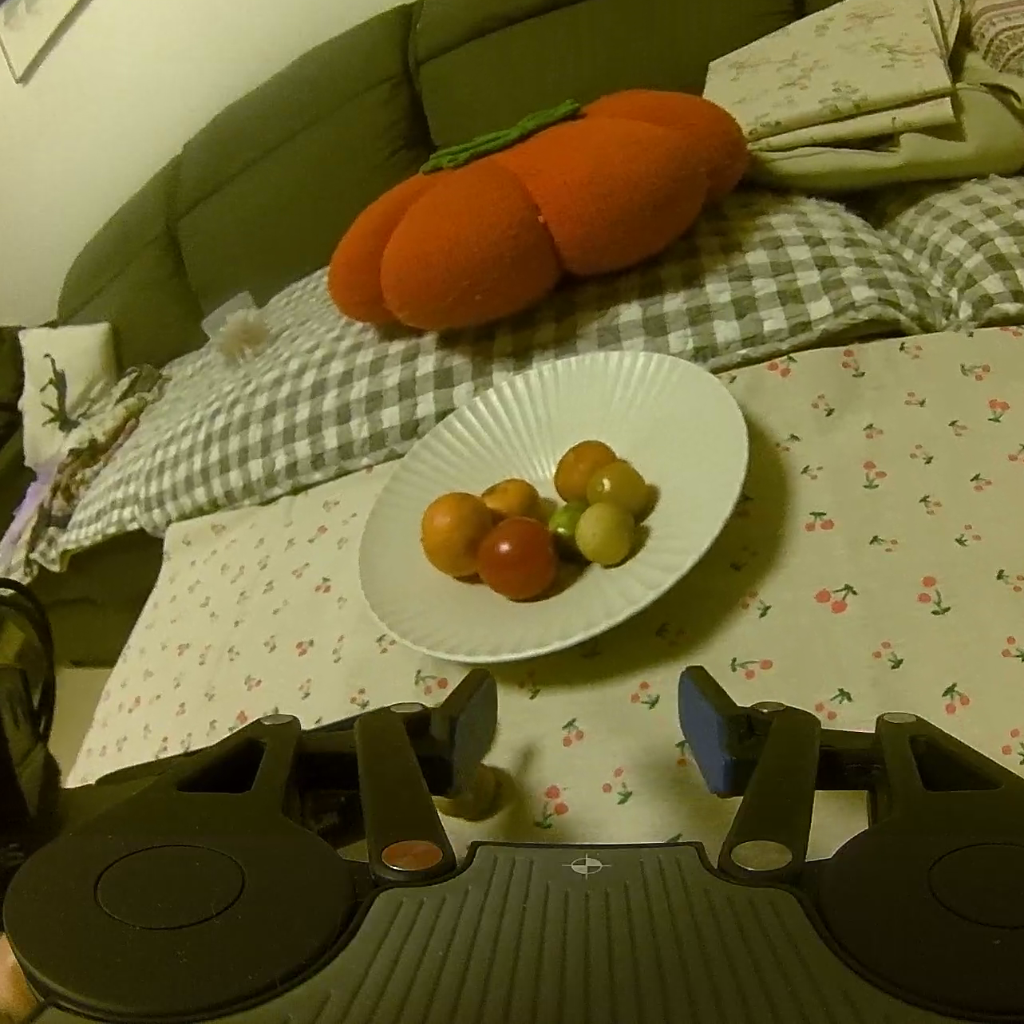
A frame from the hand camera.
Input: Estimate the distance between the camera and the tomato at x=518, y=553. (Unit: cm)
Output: Approx. 26.2 centimeters
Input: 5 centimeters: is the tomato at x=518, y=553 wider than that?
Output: No
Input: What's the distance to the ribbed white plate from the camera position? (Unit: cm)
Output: Approx. 31.6 centimeters
